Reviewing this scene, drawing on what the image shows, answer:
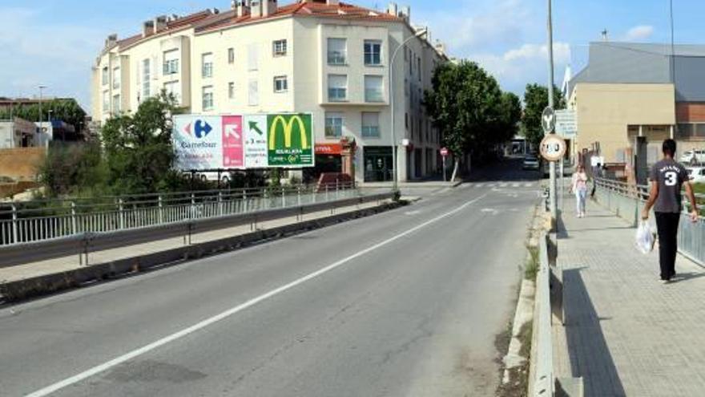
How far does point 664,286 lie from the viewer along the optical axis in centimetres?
1095

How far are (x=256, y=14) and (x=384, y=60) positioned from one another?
42.3ft

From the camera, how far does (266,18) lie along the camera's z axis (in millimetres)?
69312

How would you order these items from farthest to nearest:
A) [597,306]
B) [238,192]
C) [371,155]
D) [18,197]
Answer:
[371,155], [18,197], [238,192], [597,306]

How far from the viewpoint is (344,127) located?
68.4 m

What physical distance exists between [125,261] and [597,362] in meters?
10.3

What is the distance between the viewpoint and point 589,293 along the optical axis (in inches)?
421

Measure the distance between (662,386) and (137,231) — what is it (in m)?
12.3

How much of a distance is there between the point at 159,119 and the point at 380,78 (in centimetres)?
2625

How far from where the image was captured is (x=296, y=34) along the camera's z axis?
68000mm

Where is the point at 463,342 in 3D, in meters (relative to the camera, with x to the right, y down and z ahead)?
(1.16, 1.50, 8.45)

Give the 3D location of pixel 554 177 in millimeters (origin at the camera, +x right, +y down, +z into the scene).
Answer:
(5681, -585, 22672)

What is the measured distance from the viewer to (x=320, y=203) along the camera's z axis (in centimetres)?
3045

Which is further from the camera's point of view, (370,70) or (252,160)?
(370,70)

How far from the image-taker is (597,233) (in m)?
20.0

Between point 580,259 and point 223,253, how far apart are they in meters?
8.25

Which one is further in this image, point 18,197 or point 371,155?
point 371,155

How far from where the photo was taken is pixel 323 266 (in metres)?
15.3

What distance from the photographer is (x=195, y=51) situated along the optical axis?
75875 millimetres

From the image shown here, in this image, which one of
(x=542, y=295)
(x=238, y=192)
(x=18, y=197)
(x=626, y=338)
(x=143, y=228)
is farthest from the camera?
(x=18, y=197)

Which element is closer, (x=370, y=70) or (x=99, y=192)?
(x=99, y=192)

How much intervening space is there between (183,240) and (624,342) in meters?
13.7

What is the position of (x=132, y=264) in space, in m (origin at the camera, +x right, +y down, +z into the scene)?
(-4.15, 1.24, 15.23)
